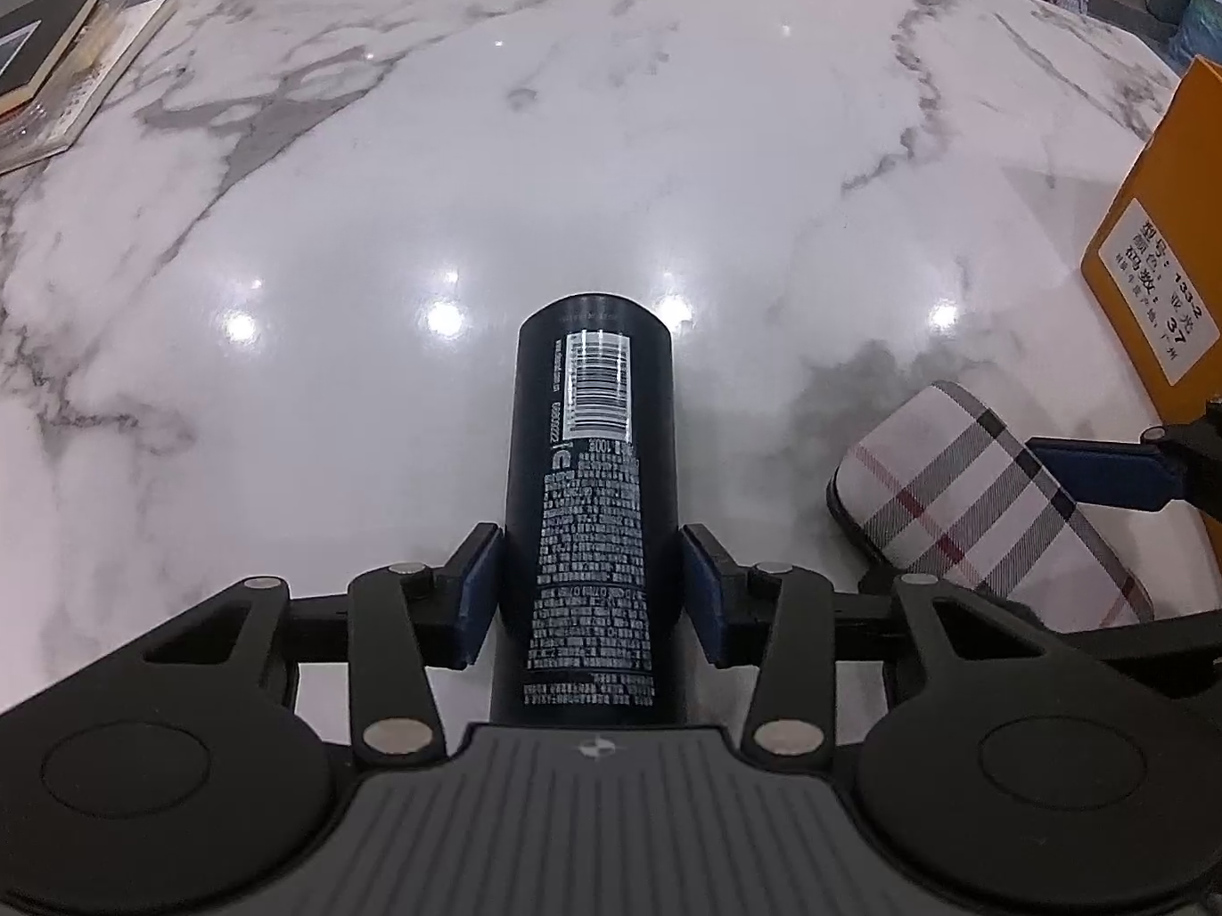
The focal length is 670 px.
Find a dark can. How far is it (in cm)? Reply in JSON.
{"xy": [590, 600], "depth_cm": 12.2}
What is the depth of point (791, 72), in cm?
30.5
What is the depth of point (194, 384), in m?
0.194
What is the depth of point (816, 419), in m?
0.190
